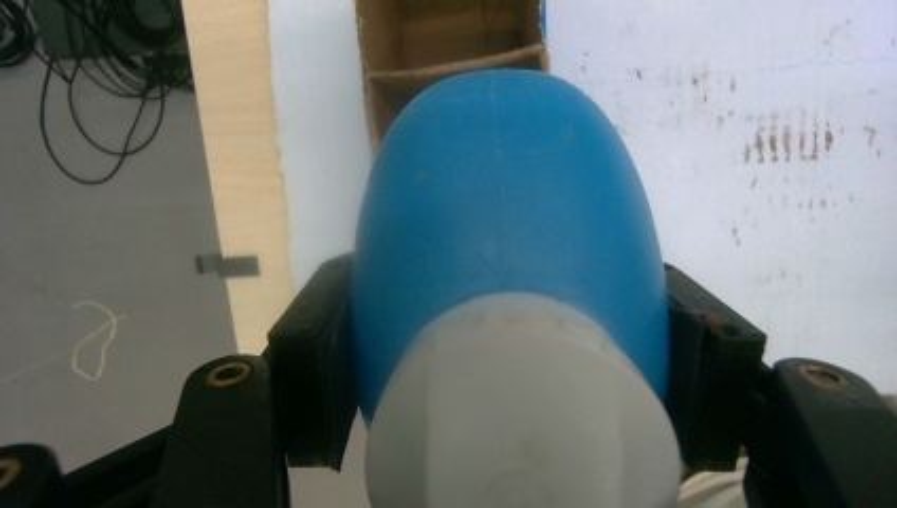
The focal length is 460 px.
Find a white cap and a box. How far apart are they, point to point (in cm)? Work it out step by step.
White cap: at (521, 422), depth: about 5.0 cm
Box: at (428, 39), depth: about 40.1 cm
Difference across the image: about 20.8 cm
Depth difference = 40.1 - 5.0 = 35.1 cm
Total distance = sqrt(difference across the image^2 + depth difference^2) = sqrt(20.8^2 + 35.1^2) = 40.8 cm
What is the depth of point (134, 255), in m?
1.262
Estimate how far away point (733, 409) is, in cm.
7.1
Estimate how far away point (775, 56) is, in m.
0.381
